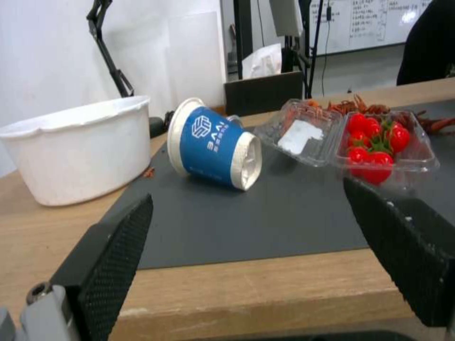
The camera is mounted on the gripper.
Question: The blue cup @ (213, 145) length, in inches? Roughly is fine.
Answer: Looks like 5 in.

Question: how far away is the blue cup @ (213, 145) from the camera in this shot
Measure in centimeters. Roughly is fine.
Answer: It's 30 cm away.

